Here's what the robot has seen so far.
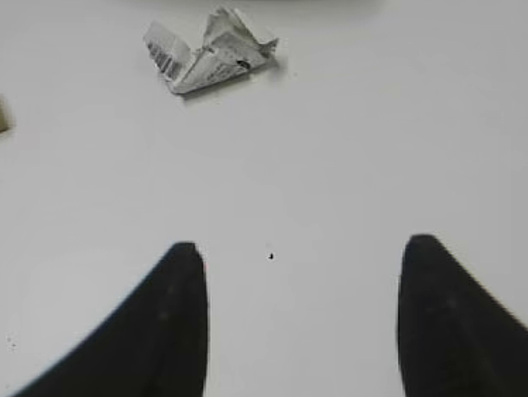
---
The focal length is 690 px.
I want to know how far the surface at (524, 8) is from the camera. 48.9 cm
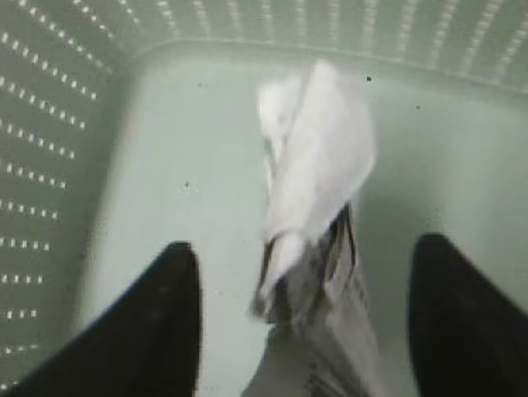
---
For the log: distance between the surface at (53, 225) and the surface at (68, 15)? 6.0 cm
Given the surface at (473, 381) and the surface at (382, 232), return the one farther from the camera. the surface at (382, 232)
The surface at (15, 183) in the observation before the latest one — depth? 40.7 cm
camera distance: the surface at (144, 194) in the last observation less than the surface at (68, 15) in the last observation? no
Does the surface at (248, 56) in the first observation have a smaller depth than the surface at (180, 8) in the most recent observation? no
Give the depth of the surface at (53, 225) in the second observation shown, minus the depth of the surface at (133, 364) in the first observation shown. 12.5 cm
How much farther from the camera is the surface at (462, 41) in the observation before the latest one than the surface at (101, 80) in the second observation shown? 25.8 cm
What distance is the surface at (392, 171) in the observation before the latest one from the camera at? 40.8 cm
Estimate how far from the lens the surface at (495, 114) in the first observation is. 43.2 cm
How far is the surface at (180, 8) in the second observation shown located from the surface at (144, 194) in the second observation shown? 6.0 cm
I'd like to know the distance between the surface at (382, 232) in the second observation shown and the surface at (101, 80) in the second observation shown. 9.7 cm
